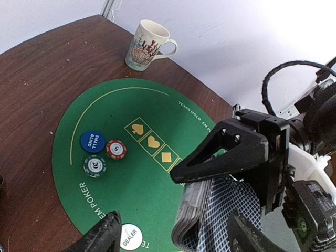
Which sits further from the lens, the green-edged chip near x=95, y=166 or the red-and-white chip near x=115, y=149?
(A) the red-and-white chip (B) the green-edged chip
A
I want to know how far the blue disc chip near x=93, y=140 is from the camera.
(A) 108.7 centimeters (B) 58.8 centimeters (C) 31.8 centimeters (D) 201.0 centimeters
C
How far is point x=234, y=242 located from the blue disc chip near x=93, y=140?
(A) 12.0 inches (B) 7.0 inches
A
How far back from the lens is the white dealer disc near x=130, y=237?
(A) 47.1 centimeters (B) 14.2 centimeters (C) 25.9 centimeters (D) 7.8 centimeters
C
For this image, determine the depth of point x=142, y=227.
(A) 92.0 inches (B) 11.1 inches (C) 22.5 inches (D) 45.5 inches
B
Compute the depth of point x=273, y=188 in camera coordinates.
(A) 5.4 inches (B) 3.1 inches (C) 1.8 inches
A
